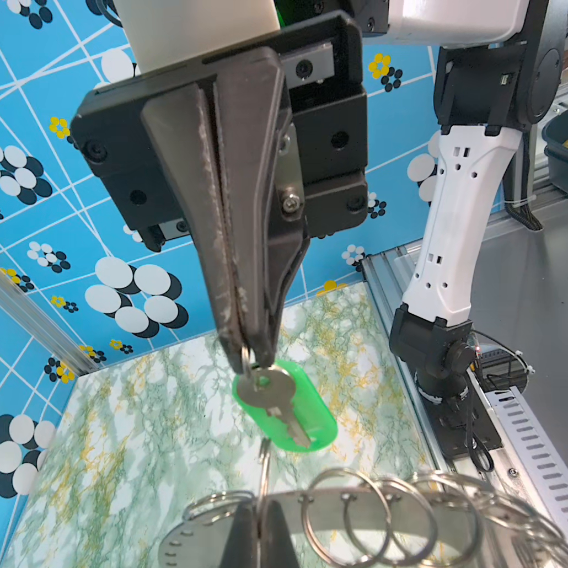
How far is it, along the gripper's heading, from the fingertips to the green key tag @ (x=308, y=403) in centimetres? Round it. Looks like 2 centimetres.
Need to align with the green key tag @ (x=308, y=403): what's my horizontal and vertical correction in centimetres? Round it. Needs 2 centimetres right and 2 centimetres up to point at the green key tag @ (x=308, y=403).
